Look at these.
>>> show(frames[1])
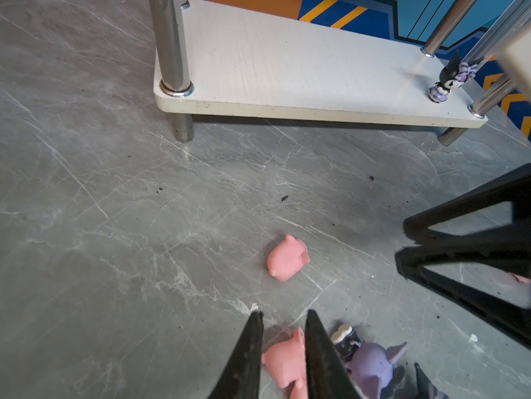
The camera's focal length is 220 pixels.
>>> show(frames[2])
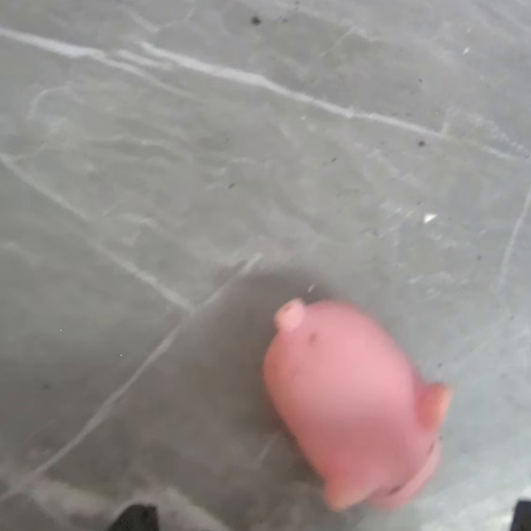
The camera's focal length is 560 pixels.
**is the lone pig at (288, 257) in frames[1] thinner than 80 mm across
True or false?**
true

